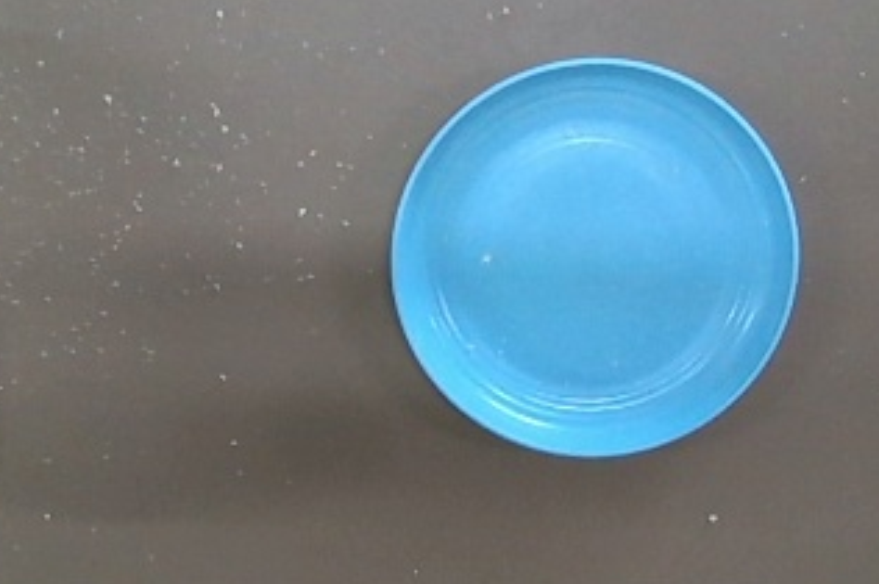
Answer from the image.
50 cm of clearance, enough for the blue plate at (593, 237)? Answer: yes
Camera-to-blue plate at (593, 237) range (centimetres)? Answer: 54.0 cm
